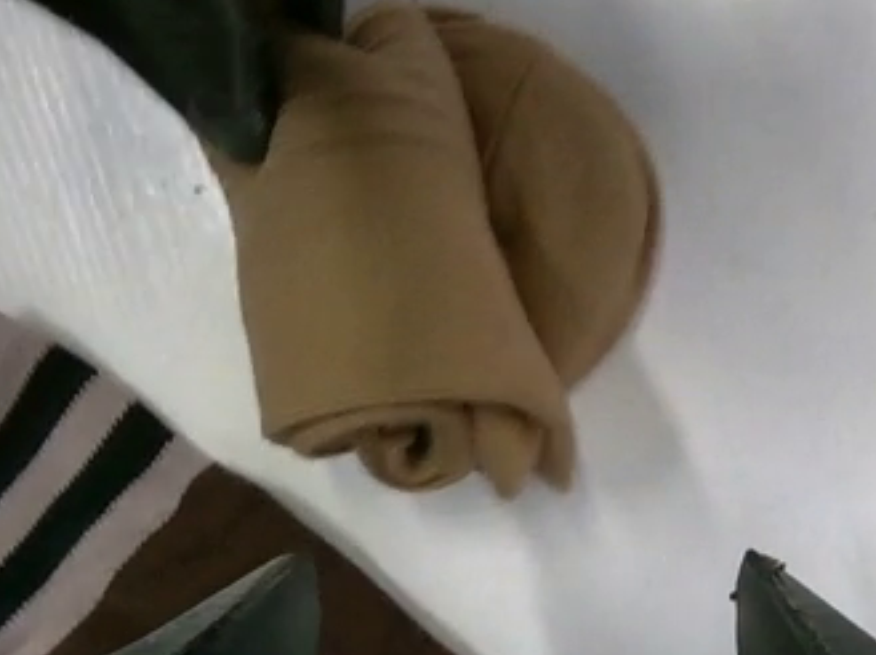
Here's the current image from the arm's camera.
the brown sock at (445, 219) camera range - 16.4cm
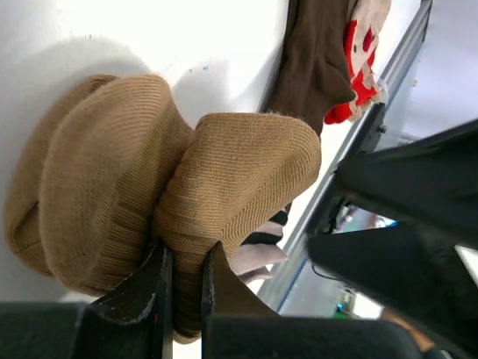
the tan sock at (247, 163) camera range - 11.8cm
